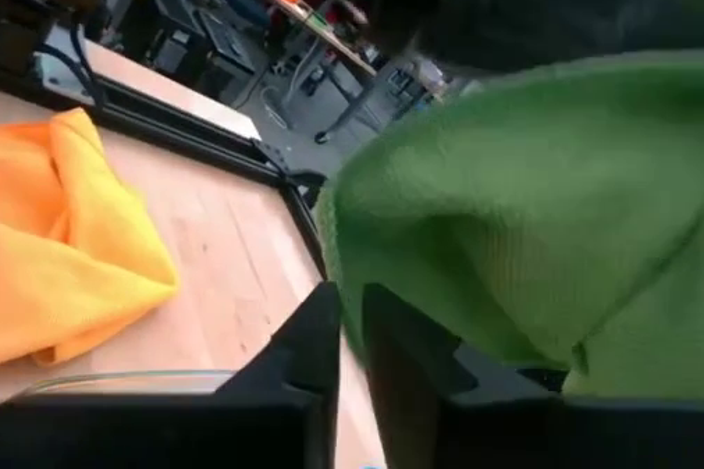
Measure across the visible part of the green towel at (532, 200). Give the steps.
True size ≈ 7.8 cm
Opposite edges: (532, 71), (532, 363)
Apparent size = 363 - 71 = 292 px
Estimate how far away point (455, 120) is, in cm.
10.6
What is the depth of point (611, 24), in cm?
11.0
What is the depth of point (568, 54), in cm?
11.3
